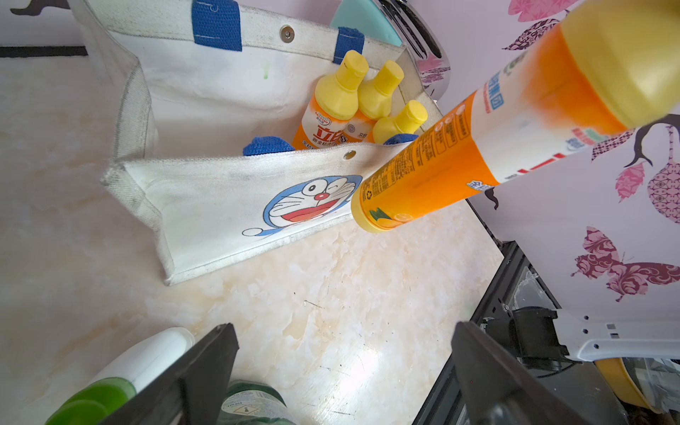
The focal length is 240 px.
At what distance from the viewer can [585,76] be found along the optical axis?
0.296ft

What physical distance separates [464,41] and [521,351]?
0.671 m

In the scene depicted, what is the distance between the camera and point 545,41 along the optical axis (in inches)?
4.07

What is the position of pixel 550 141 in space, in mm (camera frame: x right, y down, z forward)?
(96, -27, 109)

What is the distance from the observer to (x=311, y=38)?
0.831ft

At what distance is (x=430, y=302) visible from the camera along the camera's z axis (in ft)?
1.559

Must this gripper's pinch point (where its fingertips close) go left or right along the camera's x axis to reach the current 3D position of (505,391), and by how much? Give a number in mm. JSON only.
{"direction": "right", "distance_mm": 43}

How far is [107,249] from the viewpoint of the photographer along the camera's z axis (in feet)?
0.921

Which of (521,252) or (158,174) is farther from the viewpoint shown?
(521,252)

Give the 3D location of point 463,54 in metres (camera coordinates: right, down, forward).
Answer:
(0.324, -0.372, 0.633)

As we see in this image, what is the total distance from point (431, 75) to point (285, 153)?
1.435 feet

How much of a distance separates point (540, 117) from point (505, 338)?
1.591 feet

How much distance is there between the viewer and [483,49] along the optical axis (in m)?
0.601

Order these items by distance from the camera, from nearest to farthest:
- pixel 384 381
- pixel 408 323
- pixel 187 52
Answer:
pixel 187 52 < pixel 384 381 < pixel 408 323

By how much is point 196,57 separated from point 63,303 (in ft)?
0.907

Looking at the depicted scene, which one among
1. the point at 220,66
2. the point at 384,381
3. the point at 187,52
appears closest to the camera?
the point at 187,52

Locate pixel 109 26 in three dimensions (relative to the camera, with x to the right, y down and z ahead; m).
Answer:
(-0.159, -0.114, 0.162)

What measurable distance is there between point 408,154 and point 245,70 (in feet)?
0.607

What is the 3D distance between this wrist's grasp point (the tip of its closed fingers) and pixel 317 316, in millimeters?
294

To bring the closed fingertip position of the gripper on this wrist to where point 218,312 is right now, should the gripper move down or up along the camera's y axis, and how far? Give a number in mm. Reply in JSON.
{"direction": "down", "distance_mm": 82}

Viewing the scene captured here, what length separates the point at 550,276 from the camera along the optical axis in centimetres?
67.6

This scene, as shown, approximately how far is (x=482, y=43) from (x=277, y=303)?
2.381ft

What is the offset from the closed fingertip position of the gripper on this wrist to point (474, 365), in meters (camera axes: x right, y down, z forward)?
(0.042, -0.002, -0.019)

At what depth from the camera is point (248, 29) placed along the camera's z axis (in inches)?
8.53

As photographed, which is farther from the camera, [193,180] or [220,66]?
[220,66]

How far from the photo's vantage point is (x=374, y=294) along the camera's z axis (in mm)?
423

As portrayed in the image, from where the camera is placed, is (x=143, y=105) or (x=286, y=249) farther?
(x=286, y=249)
